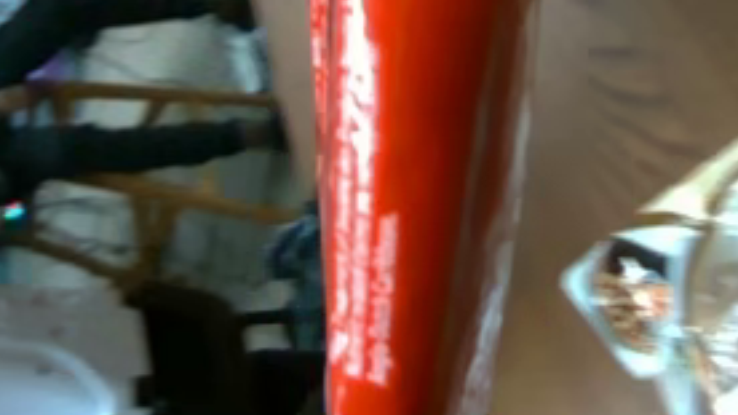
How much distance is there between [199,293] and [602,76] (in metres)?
0.21

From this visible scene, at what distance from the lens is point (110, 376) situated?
1.162ft

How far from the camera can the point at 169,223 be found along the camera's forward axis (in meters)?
2.36

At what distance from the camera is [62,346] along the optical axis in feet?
1.14

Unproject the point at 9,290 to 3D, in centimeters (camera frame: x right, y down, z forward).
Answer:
(-14.3, 3.2, 35.8)

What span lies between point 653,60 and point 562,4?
7.0 centimetres

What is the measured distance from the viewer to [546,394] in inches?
15.93

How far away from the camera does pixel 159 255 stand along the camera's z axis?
7.898 feet

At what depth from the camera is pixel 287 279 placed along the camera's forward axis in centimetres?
55.0

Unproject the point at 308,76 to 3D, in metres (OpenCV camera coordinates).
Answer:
(-0.044, -0.098, 0.642)

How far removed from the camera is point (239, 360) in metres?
0.40

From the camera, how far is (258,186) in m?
2.36

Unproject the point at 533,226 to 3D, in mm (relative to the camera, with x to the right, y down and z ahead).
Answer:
(81, 9, 425)

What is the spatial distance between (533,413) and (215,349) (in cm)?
14.9

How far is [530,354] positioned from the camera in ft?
1.36

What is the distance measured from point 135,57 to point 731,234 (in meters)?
3.17
